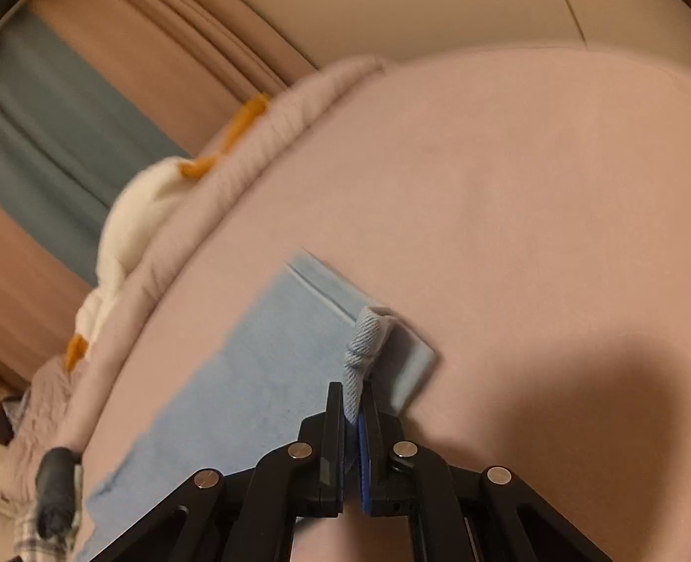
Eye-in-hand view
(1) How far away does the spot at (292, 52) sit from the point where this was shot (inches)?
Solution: 39.3
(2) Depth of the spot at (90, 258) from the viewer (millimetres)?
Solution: 1024
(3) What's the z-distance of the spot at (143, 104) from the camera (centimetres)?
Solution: 90.6
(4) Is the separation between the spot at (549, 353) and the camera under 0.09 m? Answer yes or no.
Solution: No
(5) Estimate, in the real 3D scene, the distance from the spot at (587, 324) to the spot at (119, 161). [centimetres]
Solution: 148.3
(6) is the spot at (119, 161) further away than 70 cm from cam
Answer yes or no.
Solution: Yes
